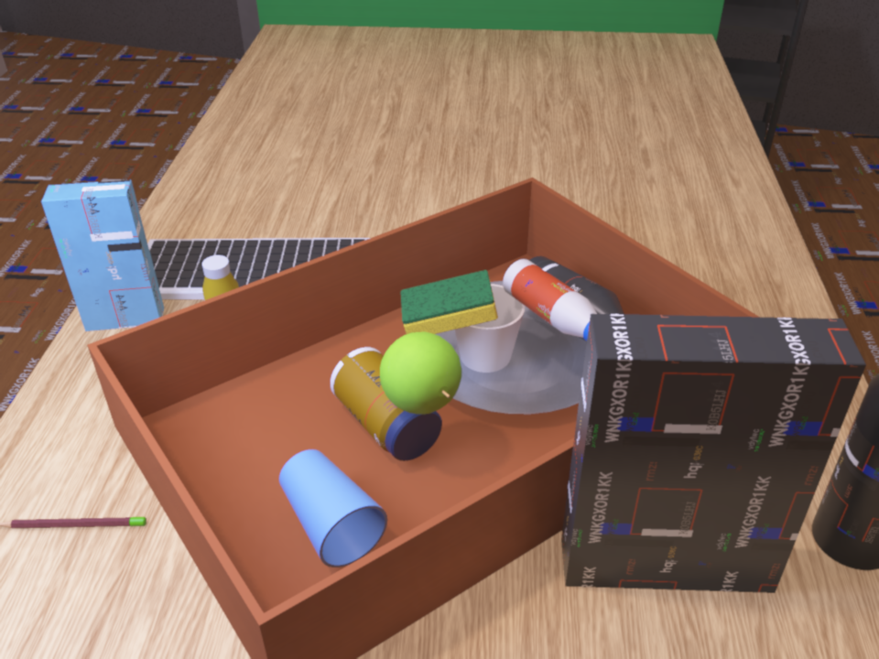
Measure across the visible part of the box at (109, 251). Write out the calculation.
Physical size: about 10.3 cm
Edges: (62, 264), (146, 242)
Size in the image = sqrt((146 - 62)^2 + (264 - 242)^2) = 87 px
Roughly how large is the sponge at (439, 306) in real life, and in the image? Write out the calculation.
Physical size: about 10.3 cm
Edges: (402, 315), (493, 294)
Size in the image = sqrt((493 - 402)^2 + (315 - 294)^2) = 93 px
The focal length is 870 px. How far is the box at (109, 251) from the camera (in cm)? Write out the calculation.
Distance from the camera = focal length * physical size / size in the image = 870 * 10.3 / 87 = 103.0 cm
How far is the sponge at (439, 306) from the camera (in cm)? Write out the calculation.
Distance from the camera = focal length * physical size / size in the image = 870 * 10.3 / 93 = 96.4 cm
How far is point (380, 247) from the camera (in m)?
1.062
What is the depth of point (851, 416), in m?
0.980
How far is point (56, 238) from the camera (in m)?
1.020
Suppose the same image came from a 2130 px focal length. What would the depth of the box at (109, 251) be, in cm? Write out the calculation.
Distance from the camera = focal length * physical size / size in the image = 2130 * 10.3 / 87 = 252.2 cm
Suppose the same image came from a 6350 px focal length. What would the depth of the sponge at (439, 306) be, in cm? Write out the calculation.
Distance from the camera = focal length * physical size / size in the image = 6350 * 10.3 / 93 = 703.3 cm
